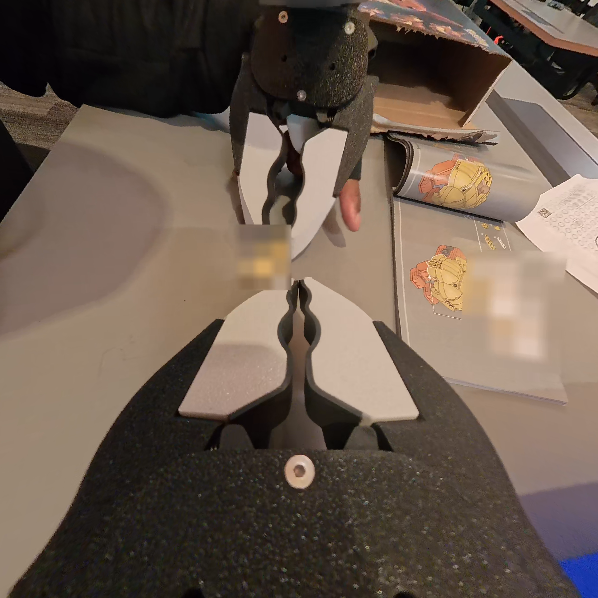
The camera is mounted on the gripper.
The depth of the surface at (189, 215) is 8 inches.
The surface at (433, 69) has a depth from the camera of 18 inches.
In the comparison between the surface at (265, 413) and the surface at (99, 18), the closer to the camera is the surface at (265, 413).
Relative to the camera, the surface at (163, 39) is deeper than the surface at (272, 422) by 6 inches.
Measured from the camera, the surface at (567, 552) is 5 inches away.
The surface at (163, 39) and the surface at (99, 18) are 2 inches apart.
